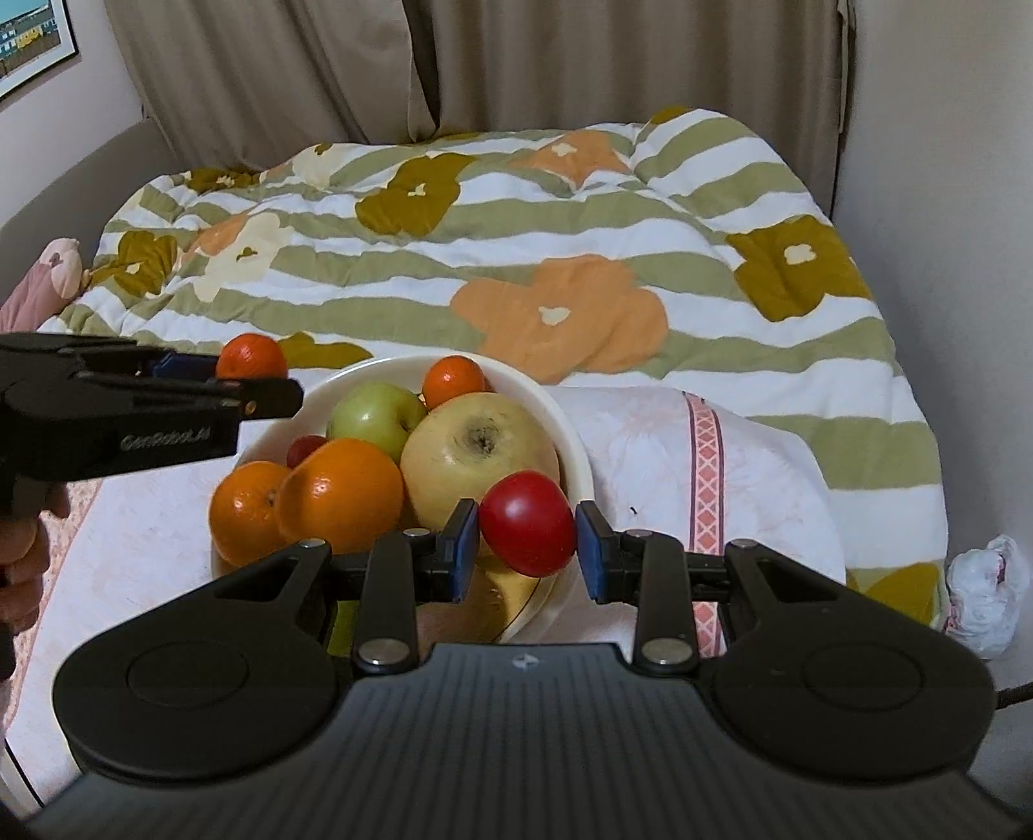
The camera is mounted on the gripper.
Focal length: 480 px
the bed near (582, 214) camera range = 0.687 m
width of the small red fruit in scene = 0.027 m
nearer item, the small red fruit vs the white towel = The small red fruit
